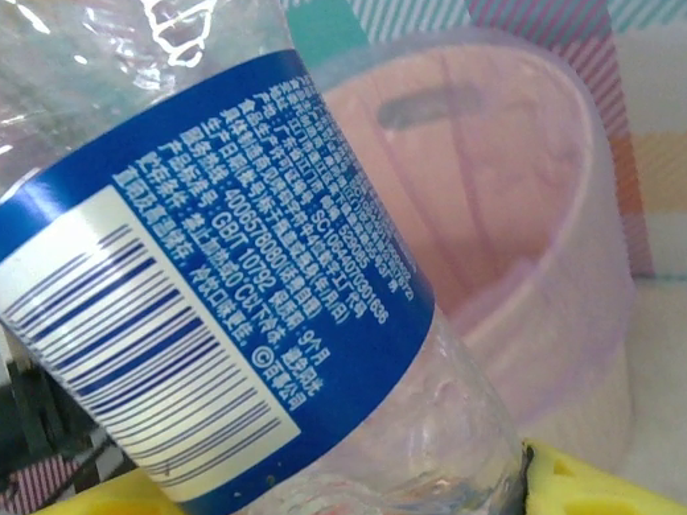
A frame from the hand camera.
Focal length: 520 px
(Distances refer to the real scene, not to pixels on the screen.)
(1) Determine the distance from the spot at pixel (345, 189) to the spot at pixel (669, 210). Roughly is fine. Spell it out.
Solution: Forty-six centimetres
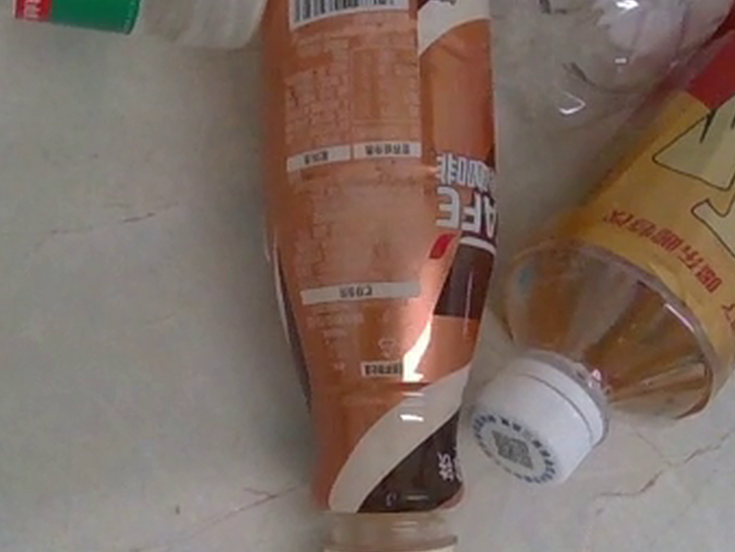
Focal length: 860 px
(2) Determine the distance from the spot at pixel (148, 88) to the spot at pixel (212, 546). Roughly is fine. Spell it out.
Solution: Twelve centimetres
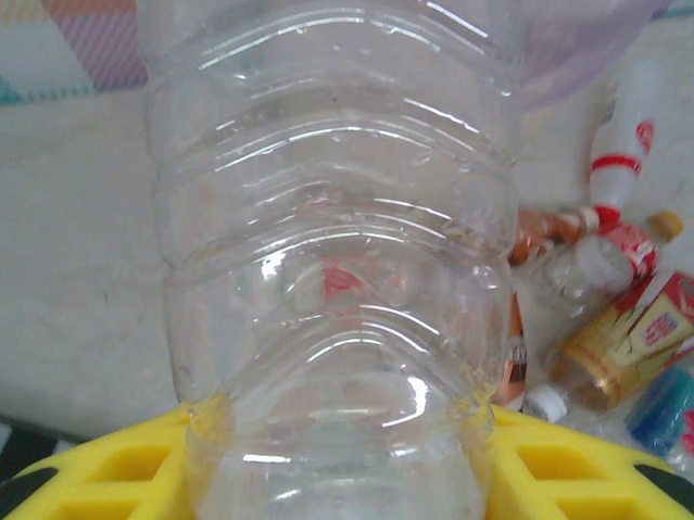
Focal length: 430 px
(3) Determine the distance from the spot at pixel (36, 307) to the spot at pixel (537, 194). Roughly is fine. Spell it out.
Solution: Fifty-three centimetres
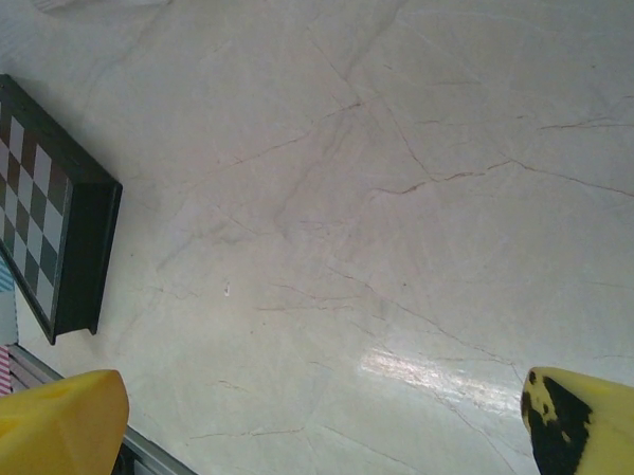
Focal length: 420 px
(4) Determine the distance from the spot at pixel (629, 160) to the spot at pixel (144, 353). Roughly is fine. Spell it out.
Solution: Thirty-eight centimetres
